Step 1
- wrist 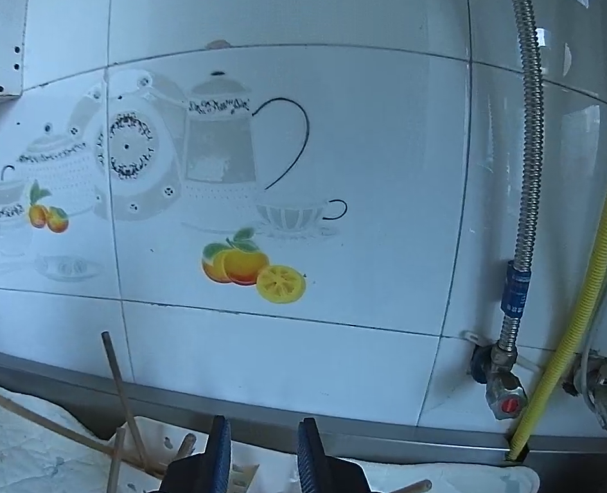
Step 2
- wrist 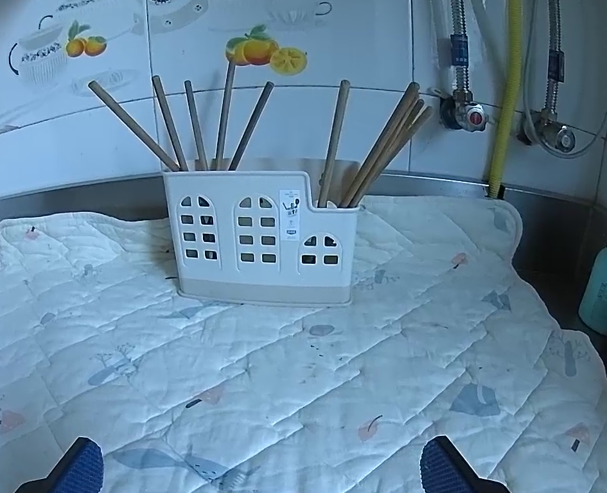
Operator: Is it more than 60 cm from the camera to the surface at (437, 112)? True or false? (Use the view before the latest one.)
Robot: False
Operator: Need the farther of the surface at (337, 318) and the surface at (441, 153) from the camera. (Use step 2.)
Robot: Looks like the surface at (441, 153).
